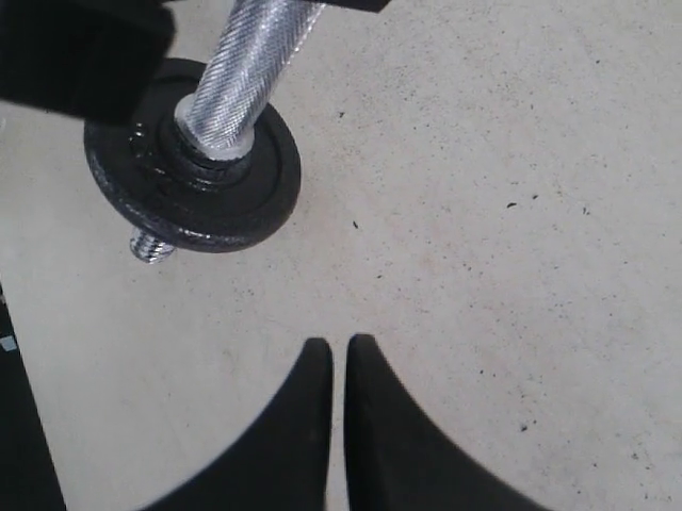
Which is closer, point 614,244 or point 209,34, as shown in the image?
point 614,244

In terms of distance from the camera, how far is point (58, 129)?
35.8 cm

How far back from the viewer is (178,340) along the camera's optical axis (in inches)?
11.58

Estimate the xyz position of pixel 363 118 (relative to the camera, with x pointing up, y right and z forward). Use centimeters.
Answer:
(5.9, 1.3, 27.6)

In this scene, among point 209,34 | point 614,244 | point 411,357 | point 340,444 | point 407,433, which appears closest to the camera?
point 407,433

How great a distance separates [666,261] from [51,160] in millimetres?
359

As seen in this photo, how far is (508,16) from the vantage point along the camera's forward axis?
256mm

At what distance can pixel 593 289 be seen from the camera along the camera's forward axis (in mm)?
223

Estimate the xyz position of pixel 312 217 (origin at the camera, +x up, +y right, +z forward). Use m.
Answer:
(0.008, -0.014, 0.277)

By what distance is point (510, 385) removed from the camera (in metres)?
0.228

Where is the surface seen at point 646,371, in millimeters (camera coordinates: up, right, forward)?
(-55, 122, 211)

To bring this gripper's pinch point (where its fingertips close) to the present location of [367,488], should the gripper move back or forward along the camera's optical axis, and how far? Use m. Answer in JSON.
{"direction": "back", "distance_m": 0.057}

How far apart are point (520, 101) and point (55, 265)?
0.292 metres

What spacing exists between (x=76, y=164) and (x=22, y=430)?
0.168 meters

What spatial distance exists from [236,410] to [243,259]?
79 millimetres

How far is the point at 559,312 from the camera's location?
0.741ft

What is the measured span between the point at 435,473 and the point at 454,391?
0.583 ft

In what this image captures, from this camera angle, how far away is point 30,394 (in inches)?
12.84

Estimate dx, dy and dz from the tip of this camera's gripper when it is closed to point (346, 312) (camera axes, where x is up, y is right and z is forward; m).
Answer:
(-0.008, 0.005, 0.140)

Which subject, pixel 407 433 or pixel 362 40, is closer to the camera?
pixel 407 433

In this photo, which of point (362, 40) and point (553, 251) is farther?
point (362, 40)

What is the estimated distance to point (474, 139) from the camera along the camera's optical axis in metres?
0.252

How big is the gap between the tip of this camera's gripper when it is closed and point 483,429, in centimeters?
13.7

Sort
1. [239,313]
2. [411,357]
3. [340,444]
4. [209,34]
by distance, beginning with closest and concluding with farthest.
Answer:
[340,444]
[411,357]
[239,313]
[209,34]

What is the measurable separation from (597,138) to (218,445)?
0.235 meters

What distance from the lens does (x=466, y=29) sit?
0.864 ft

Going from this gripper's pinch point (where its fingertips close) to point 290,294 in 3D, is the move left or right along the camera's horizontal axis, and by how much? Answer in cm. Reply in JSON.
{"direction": "left", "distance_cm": 2.5}
